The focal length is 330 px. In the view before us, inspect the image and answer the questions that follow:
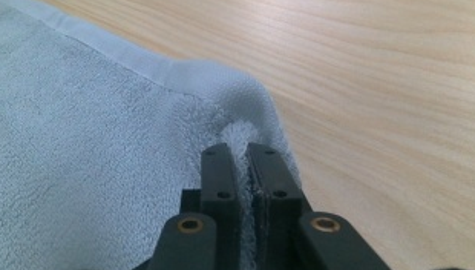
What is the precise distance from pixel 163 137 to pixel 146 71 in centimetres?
5.3

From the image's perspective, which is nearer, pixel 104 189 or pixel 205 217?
pixel 205 217

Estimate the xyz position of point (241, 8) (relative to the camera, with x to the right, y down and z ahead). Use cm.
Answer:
(0.2, -8.2, 22.2)

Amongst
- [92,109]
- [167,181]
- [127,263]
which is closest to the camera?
[127,263]

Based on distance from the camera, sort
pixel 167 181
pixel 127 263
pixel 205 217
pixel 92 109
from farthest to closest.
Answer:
pixel 92 109 > pixel 167 181 > pixel 127 263 > pixel 205 217

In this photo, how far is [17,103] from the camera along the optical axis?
0.191 m

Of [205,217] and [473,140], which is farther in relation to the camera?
[473,140]

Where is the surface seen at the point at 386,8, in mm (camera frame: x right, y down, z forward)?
(85, -72, 201)

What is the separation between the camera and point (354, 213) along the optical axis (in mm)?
133

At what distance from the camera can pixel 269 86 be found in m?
0.178

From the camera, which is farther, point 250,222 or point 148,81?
point 148,81

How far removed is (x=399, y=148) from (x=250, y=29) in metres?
0.110

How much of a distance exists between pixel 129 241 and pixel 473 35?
0.190 meters

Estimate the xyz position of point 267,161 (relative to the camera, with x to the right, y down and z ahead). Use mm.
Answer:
(8, 8, 97)

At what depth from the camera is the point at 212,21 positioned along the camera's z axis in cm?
21.8

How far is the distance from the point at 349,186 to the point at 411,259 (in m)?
0.034

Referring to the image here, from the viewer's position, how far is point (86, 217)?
0.435 ft

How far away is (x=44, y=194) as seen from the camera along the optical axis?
0.149m

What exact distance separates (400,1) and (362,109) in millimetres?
85

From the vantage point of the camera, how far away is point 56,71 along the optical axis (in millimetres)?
206

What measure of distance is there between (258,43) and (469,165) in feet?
0.391

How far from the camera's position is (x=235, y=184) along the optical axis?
0.084 metres

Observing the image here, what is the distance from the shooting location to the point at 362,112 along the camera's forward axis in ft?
0.528
